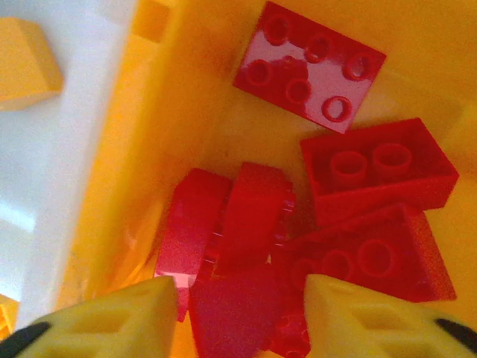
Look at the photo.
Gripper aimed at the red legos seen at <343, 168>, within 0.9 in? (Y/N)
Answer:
N
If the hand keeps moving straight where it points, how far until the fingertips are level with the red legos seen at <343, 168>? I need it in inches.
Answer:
1.4
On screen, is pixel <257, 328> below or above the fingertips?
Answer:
below
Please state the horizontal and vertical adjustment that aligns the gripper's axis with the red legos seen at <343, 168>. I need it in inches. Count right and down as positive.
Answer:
(1.6, -1.0)
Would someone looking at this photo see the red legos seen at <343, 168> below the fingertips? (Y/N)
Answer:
N
